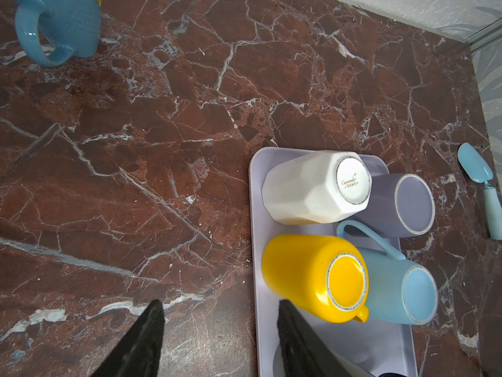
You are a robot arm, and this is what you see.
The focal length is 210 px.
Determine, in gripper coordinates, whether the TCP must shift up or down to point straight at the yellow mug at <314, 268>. down
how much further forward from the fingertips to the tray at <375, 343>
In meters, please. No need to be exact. 0.13m
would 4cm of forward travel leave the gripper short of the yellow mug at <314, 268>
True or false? true
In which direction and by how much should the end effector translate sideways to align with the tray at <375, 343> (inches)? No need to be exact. right: 10in
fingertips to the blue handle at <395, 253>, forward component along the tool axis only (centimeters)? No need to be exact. 12cm
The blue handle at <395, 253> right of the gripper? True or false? true
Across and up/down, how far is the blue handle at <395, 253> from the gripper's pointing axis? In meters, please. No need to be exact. right: 0.20m / down: 0.08m
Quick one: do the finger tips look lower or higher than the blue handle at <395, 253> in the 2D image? lower
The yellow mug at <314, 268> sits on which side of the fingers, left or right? right
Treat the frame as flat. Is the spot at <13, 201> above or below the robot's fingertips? above
